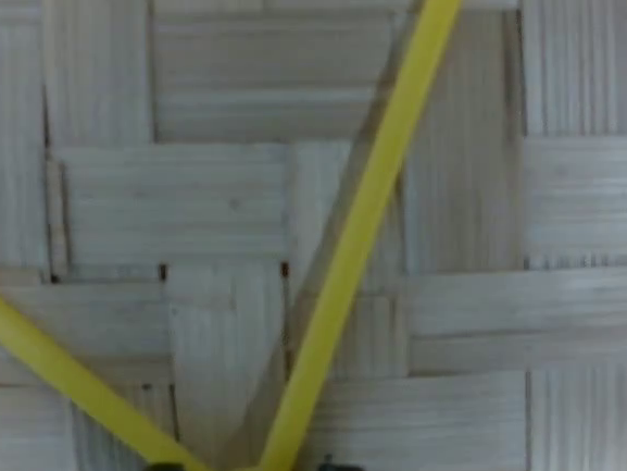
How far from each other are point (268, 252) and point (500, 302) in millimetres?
32

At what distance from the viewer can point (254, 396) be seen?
0.439ft

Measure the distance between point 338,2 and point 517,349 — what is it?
0.053 metres

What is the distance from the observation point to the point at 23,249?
13.2 cm

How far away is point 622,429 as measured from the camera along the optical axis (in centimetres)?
13.9

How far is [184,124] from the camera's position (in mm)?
133

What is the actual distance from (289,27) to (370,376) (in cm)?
4.8

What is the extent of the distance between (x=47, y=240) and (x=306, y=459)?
47mm

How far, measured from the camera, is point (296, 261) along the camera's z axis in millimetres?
135

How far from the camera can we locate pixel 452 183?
13.6 centimetres

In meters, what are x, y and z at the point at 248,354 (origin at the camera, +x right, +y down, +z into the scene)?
(-0.009, 0.016, 0.134)

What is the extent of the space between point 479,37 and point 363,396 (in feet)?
0.166

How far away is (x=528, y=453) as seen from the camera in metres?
0.138

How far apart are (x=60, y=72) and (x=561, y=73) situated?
0.066m

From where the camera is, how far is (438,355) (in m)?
0.137

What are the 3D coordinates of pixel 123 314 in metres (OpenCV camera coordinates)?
(-0.026, 0.011, 0.133)

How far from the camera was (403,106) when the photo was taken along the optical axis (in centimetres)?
13.5

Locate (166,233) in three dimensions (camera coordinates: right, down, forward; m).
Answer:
(-0.020, 0.000, 0.133)
